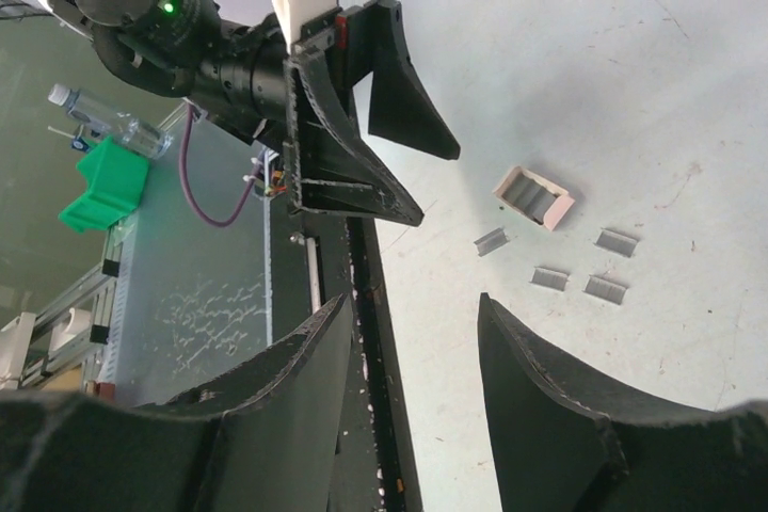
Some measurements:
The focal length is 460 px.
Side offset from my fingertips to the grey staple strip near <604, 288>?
13.3 cm to the right, roughly.

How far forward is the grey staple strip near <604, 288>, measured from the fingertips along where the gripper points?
Roughly 10.3 cm ahead of the tips.

